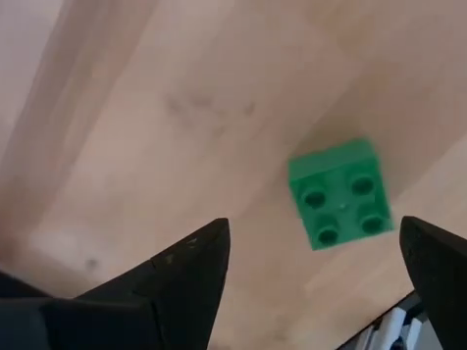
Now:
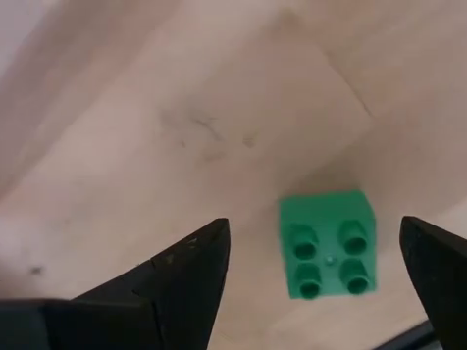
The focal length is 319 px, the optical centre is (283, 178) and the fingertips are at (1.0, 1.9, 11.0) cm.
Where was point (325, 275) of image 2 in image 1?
[340, 220]
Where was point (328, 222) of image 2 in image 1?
[335, 170]
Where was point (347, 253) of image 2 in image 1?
[356, 195]
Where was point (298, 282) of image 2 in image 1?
[317, 232]
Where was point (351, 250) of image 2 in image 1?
[360, 192]
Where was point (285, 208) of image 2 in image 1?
[294, 167]
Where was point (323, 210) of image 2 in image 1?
[330, 162]
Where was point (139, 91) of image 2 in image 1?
[142, 87]
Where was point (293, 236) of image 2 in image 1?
[304, 189]
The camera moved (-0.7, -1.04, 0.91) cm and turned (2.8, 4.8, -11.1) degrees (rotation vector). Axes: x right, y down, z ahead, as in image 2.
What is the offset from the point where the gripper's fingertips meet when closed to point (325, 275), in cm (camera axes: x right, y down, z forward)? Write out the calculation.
Same point in image 1: (340, 220)
Lens distortion: small
Corrected for the turn = (340, 220) rotated by (-2.8, -4.8, 11.1) degrees = (303, 243)
Parallax in y = 243 − 275 = -32 px
Pixels from centre = 243 − 178 = 65 px
Depth = (focal length × move down − pixels from centre × move ahead) ÷ parallax = (319 × (-1.04) − 65 × 0.91) ÷ (-32) = (-331.76 − 59.15) ÷ (-32) = -390.91 ÷ (-32) = 12.2 cm
Right of the camera = (x − centre x) × depth ÷ focal length = (325 − 283) × 12.2 ÷ 319 = 1.6 cm
Down from the camera = (y − centre y) × depth ÷ focal length = (275 − 178) × 12.2 ÷ 319 = 3.7 cm
Offset = (right, down, depth) − fingertips = (1.6, 3.7, 12.2) − (1.0, 1.9, 11.0) = (0.6, 1.8, 1.2) cm
Between the fingers? no
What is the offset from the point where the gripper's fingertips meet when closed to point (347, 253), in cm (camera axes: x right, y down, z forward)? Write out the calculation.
Same point in image 1: (356, 195)
Lens distortion: small
Corrected for the turn = (356, 195) rotated by (-2.8, -4.8, 11.1) degrees = (323, 221)
Parallax in y = 221 − 253 = -32 px
Pixels from centre = 221 − 178 = 43 px
Depth = (focal length × move down − pixels from centre × move ahead) ÷ parallax = (319 × (-1.04) − 43 × 0.91) ÷ (-32) = (-331.76 − 39.13) ÷ (-32) = -370.89 ÷ (-32) = 11.6 cm
Right of the camera = (x − centre x) × depth ÷ focal length = (347 − 283) × 11.6 ÷ 319 = 2.3 cm
Down from the camera = (y − centre y) × depth ÷ focal length = (253 − 178) × 11.6 ÷ 319 = 2.7 cm
Offset = (right, down, depth) − fingertips = (2.3, 2.7, 11.6) − (1.0, 1.9, 11.0) = (1.3, 0.8, 0.6) cm
Between the fingers? maybe
